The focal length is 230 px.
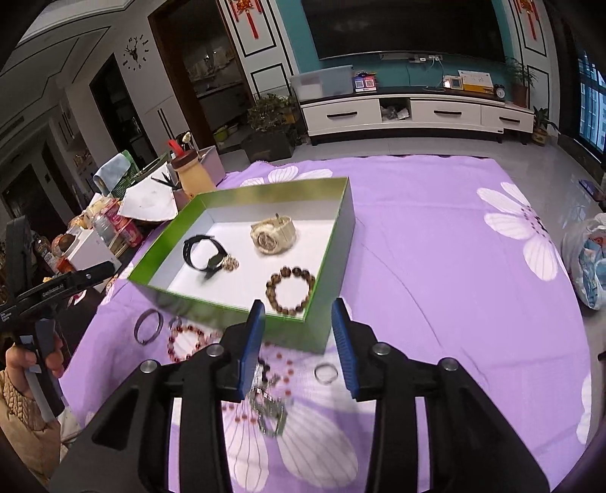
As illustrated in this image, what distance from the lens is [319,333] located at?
19.1 centimetres

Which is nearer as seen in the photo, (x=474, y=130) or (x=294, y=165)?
(x=294, y=165)

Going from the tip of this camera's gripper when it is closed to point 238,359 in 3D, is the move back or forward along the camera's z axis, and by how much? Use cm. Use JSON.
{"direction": "back", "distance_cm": 5.5}

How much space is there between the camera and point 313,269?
29.0 cm

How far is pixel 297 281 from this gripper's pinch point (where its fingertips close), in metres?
0.153

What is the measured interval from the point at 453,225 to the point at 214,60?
446.4cm

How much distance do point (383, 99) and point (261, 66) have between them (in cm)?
112.0

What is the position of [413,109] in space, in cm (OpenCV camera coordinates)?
(84.7, -101.8, 136.9)

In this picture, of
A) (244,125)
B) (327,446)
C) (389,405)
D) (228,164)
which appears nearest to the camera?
(389,405)

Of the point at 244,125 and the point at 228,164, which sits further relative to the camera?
the point at 244,125

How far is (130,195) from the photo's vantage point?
494mm

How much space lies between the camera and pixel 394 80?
1.484m

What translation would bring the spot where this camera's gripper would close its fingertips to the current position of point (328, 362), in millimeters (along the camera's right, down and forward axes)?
(26, 75, 73)

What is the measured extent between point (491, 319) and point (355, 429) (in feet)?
0.566

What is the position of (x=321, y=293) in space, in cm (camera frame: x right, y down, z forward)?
(1.8, 4.0, 19.3)

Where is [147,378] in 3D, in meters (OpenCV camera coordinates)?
(-0.051, 0.044, 0.057)

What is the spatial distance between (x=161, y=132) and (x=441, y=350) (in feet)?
10.875

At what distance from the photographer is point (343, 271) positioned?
0.870 ft

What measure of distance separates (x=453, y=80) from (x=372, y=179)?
1.868m

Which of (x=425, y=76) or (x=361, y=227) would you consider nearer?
(x=361, y=227)

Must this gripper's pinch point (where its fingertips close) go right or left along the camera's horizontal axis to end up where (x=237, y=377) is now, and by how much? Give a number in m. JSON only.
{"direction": "left", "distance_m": 0.022}

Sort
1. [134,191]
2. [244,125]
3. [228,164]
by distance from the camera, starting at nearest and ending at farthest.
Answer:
[134,191] < [228,164] < [244,125]

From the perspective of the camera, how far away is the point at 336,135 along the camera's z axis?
5.700 feet

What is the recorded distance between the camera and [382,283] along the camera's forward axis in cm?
25.0

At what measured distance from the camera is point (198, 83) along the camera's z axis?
288.8 centimetres

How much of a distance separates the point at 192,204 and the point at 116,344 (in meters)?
0.289

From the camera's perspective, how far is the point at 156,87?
1.883 m
